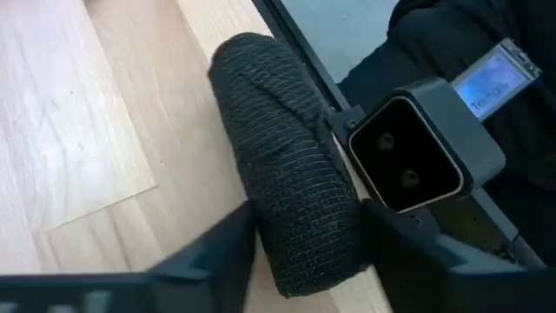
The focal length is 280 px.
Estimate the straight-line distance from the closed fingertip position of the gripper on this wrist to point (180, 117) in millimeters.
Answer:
65

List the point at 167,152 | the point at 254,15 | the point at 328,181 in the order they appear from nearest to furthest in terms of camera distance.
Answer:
the point at 328,181, the point at 167,152, the point at 254,15

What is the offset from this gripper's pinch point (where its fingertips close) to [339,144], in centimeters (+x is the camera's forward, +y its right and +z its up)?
(1.2, 1.5, 2.6)

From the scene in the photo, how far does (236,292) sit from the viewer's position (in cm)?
7.7

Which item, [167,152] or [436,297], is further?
[167,152]

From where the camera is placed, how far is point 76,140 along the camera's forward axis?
106 mm

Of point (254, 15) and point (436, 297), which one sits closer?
point (436, 297)

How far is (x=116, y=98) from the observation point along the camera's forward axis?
0.12m

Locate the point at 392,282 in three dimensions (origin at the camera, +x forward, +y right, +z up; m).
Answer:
(0.083, 0.033, -0.036)

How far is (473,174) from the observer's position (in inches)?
3.28

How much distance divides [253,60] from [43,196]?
87 mm

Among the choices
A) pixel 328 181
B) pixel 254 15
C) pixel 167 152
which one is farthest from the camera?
pixel 254 15

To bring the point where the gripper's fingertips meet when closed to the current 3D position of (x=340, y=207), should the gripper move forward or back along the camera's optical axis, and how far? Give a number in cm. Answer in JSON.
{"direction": "back", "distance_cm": 2.0}

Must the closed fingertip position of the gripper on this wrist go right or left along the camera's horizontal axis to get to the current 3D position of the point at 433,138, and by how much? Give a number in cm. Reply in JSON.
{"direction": "right", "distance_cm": 3.8}

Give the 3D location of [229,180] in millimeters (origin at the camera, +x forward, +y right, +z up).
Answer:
(113, -20, -8)

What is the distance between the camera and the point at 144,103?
0.12 metres

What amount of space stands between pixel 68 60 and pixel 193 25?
5.7 cm

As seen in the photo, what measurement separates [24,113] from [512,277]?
0.497 feet

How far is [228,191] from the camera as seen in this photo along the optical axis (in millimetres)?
111

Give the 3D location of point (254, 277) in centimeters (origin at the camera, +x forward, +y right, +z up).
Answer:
(10.1, -0.9, -4.3)

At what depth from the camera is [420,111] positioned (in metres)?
0.09

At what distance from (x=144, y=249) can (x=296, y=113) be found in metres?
0.07

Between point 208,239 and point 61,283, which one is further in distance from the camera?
point 208,239

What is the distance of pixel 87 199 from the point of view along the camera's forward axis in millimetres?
99

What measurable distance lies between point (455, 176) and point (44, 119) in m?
0.15

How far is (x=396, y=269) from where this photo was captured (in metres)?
0.08

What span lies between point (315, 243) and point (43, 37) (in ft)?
0.46
